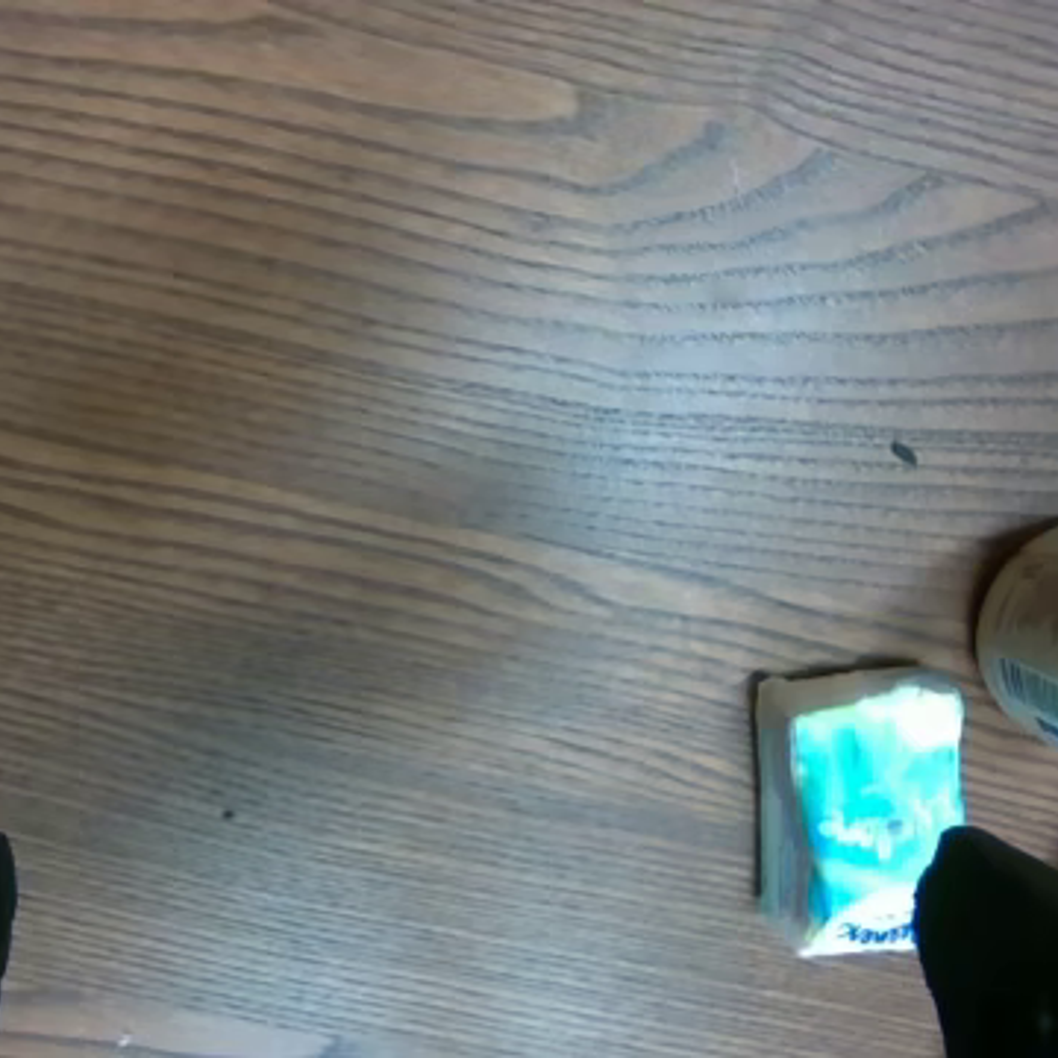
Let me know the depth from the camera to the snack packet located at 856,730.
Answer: 24.9 centimetres
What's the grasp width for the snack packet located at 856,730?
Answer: 5.1 centimetres
